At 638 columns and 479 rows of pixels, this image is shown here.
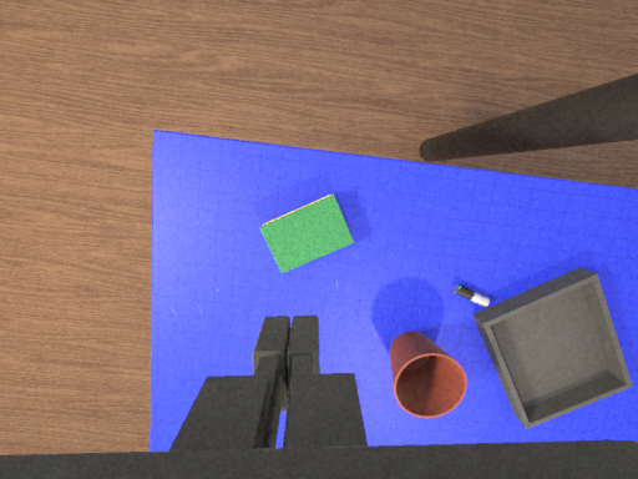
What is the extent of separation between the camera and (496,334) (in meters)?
0.46

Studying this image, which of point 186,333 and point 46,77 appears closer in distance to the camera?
point 186,333

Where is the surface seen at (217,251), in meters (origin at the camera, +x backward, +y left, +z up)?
(-0.432, 0.140, -0.016)

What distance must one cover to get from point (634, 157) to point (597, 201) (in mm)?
1254

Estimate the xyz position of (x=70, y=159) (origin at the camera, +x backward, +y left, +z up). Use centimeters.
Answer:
(-123.8, 98.2, 31.7)

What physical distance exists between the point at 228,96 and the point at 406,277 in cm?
107.1

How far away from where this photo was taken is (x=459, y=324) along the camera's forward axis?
0.46 meters

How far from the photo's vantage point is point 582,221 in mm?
429

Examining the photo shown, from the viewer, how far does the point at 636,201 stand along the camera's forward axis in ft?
1.39

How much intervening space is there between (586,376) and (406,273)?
12.75 inches

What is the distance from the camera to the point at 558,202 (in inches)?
16.65

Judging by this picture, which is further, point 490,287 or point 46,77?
point 46,77

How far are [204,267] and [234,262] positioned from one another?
0.04 m

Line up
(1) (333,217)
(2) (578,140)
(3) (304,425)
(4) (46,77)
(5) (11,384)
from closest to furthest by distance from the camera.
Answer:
1. (3) (304,425)
2. (1) (333,217)
3. (2) (578,140)
4. (4) (46,77)
5. (5) (11,384)

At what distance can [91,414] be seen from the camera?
4.842 feet

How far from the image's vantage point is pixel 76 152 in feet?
4.05

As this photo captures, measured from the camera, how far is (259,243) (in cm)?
43.1

